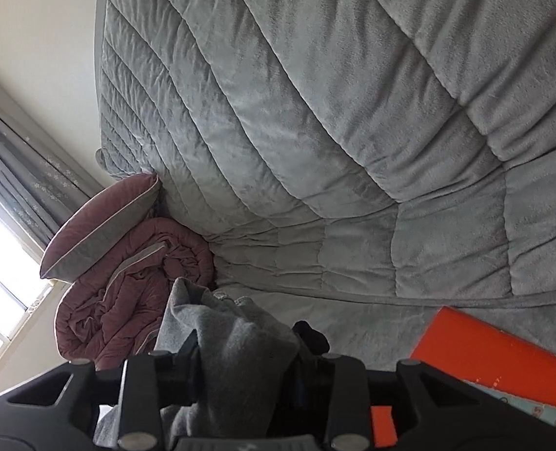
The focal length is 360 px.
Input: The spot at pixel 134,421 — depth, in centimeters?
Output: 5.9 cm
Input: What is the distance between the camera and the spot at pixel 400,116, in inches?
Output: 11.6 in
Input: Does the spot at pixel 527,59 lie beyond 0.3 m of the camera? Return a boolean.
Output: false
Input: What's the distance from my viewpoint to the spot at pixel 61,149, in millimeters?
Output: 2302 mm
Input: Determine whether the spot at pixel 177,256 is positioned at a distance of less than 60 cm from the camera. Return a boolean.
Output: false
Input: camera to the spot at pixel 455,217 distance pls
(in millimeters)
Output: 309 mm
